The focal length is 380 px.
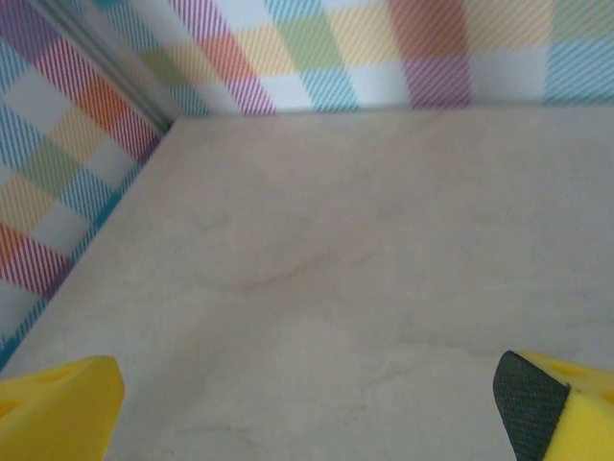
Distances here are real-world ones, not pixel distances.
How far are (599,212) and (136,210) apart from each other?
0.73 meters

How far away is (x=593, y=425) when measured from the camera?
6.4 centimetres

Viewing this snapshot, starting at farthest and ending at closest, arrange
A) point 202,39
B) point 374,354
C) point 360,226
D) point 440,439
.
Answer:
1. point 202,39
2. point 360,226
3. point 374,354
4. point 440,439

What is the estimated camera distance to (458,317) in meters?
0.39

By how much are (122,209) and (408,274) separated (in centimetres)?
59.7

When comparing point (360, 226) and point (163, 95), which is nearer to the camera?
point (360, 226)

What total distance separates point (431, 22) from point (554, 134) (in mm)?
203

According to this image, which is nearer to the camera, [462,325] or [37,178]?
[462,325]

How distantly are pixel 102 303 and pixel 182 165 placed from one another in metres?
0.30

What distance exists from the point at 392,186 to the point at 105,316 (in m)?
0.50

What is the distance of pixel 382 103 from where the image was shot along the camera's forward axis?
1.975 feet

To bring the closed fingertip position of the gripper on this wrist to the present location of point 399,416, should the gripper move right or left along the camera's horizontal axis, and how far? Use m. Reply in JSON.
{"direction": "right", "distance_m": 0.092}

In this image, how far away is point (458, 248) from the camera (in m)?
0.43

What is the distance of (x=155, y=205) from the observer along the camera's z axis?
0.72 m

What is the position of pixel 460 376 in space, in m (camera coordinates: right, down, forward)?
(0.150, 0.138, 0.357)

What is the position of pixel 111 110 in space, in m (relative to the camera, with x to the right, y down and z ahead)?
(-0.415, -0.263, 0.815)

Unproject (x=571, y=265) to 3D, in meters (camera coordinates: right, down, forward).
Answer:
(0.265, 0.033, 0.369)

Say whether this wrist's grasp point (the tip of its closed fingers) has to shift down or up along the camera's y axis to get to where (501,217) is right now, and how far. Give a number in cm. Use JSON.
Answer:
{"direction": "up", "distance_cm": 5.1}

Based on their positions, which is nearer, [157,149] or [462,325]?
[462,325]

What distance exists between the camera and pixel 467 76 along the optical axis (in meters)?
0.50

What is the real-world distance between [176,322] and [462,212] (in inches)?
16.36

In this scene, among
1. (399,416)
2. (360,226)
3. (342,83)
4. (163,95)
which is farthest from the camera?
(163,95)

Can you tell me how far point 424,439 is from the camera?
1.122 ft

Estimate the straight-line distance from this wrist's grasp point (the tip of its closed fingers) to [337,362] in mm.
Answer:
341

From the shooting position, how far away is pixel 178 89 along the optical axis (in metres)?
0.79

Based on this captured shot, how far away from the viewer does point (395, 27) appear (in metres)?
0.48

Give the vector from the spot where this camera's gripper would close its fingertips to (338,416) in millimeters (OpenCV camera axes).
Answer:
(35, 153, 291)
